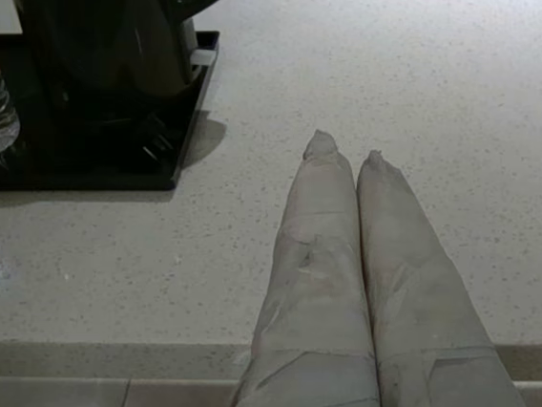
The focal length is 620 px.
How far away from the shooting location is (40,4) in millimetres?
459

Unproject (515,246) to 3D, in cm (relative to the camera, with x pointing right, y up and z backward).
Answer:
(16.2, -2.9, -39.5)

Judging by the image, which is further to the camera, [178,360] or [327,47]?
[327,47]

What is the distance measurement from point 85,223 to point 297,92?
0.223 m

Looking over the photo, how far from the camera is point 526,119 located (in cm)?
49.9

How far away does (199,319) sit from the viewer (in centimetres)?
36.3

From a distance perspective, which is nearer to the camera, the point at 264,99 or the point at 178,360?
the point at 178,360

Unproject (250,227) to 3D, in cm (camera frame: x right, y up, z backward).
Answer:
(-1.4, -1.7, -41.8)

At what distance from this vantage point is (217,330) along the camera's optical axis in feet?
1.172

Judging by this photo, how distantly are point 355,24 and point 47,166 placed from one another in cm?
35.0

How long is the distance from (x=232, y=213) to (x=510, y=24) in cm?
39.0

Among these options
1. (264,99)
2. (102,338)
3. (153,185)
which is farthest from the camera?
(264,99)

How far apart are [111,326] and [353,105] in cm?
28.1

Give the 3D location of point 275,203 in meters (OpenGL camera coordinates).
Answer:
(0.003, 0.000, -0.436)

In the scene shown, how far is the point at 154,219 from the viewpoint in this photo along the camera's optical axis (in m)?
0.428

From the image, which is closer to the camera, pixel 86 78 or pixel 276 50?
pixel 86 78

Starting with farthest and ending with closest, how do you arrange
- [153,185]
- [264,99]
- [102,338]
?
1. [264,99]
2. [153,185]
3. [102,338]

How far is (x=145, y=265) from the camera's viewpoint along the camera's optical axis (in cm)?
39.6

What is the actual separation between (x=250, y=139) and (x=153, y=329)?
192 mm

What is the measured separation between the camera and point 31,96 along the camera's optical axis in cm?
54.6

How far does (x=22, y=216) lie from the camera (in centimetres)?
43.1

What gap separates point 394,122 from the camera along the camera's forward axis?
1.663 feet

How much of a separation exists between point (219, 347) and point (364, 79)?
1.007 ft
